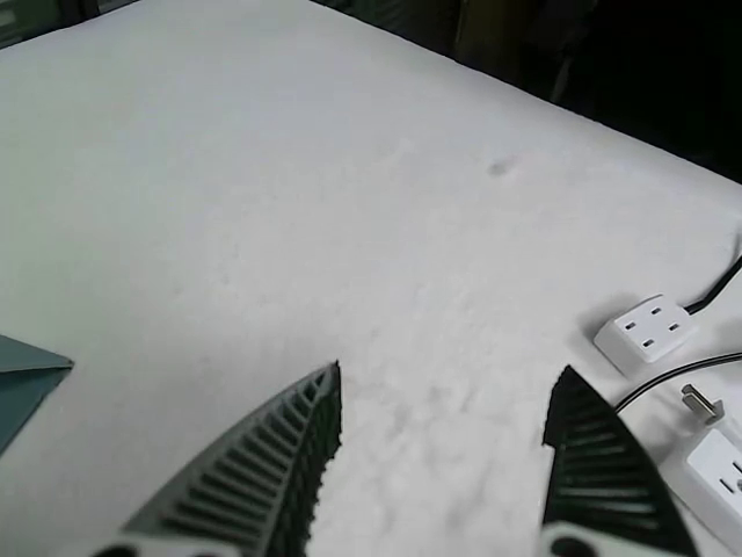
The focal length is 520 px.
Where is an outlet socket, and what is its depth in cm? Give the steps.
Position in the image: (646, 330)
Edge pixels: (628, 311), (661, 357)
Span in pixels = sqrt((661 - 628)**2 + (357 - 311)**2) = 57 px
Real span ~ 2.8 cm
Depth = focal length * real span / span in pixels = 520 * 2.8 / 57 = 25.5 cm
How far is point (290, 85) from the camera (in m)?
0.408
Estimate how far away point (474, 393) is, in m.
0.255
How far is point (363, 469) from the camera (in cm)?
22.5
